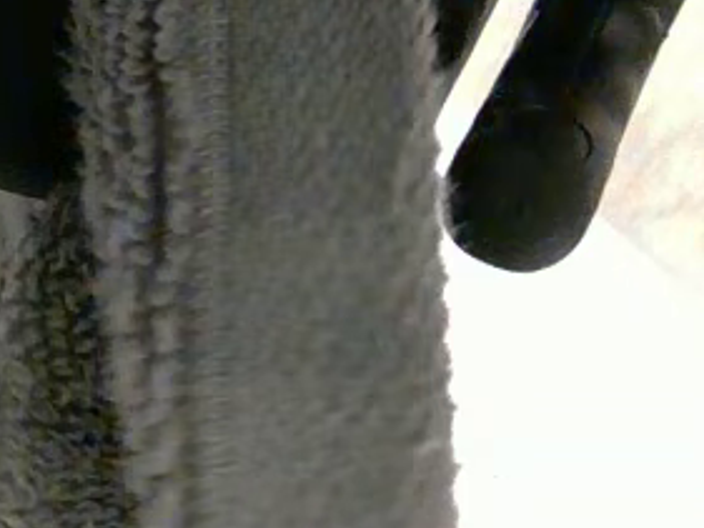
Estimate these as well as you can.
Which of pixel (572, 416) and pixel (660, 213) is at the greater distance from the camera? pixel (660, 213)
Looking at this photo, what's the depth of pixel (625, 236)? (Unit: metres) 0.715 meters
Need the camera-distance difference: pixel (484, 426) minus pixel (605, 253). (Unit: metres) -0.262 meters
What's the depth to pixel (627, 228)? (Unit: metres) 0.714 meters
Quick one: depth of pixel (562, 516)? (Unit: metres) 0.384 meters
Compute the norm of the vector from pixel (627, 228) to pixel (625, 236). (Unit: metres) 0.005 meters
